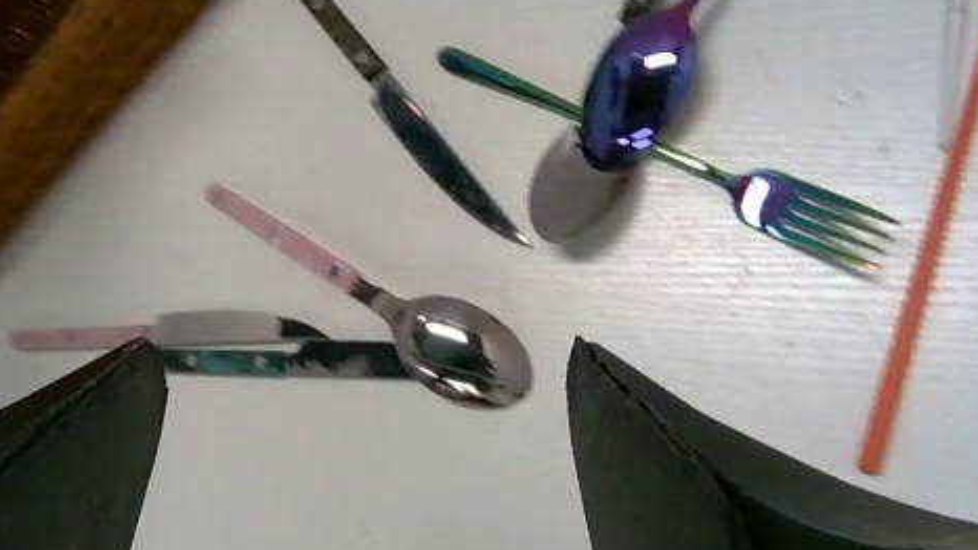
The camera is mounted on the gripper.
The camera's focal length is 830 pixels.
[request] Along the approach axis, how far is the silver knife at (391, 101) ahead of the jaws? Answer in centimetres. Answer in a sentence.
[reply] The silver knife at (391, 101) lies ahead of the gripper tips, along the gripper axis, by 23.8 centimetres.
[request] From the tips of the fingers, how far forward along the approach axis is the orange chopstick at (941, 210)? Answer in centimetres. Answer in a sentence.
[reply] The forward distance from the fingertips along the gripper's pointing direction to the orange chopstick at (941, 210) is 11.8 centimetres.
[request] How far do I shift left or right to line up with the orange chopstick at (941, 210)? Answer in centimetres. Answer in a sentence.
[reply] Centering the tool tip on the orange chopstick at (941, 210) calls for a sideways translation of 19.7 centimetres to the right.
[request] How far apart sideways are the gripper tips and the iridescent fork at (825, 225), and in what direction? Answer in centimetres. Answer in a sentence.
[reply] The side-to-side move that centers the gripper on the iridescent fork at (825, 225) is 16.4 centimetres to the right.
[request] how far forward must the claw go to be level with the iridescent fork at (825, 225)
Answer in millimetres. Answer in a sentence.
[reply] Measured along the approach axis, the fingertips are short of the iridescent fork at (825, 225) by 124 millimetres.
